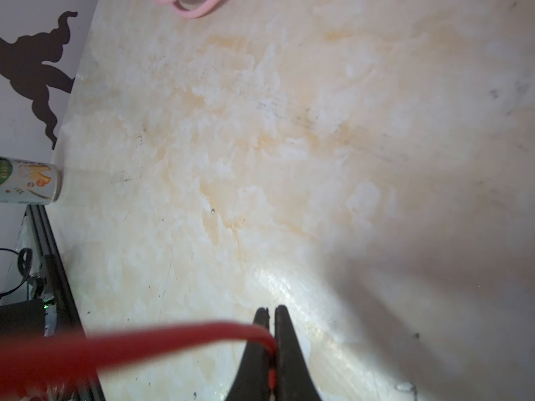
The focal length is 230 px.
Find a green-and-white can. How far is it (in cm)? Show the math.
Location: (25, 178)
Opposite edges: (8, 202), (10, 159)
Apparent size = sqrt((10 - 8)^2 + (202 - 159)^2) = 43 px
Physical size ≈ 6.1 cm
Distance = focal length * physical size / apparent size = 230 * 6.1 / 43 = 32.6 cm
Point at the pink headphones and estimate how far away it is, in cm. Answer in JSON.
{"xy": [192, 14], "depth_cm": 20.8}
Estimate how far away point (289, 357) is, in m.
0.066
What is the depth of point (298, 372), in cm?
6.1
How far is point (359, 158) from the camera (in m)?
0.118
